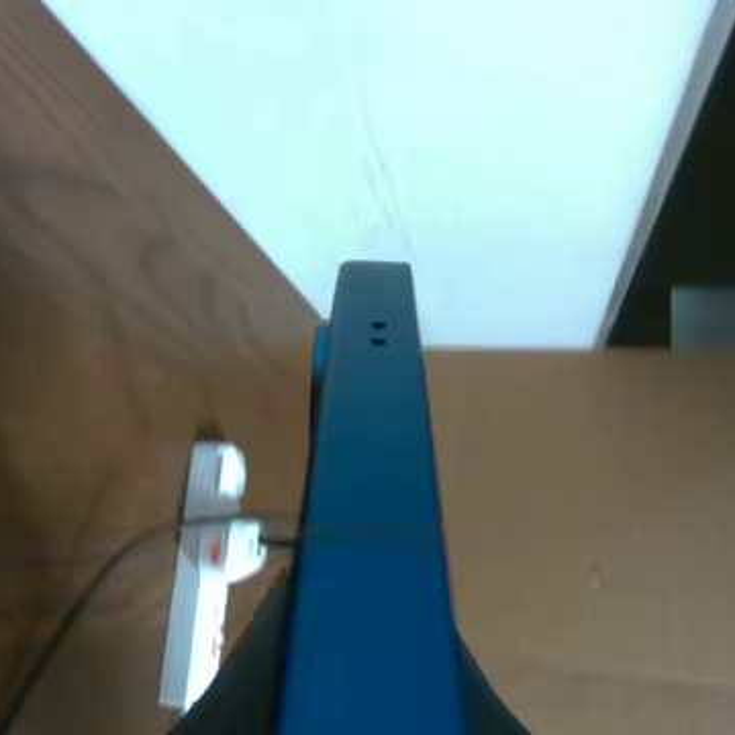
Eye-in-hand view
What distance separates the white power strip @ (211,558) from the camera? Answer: 510 mm
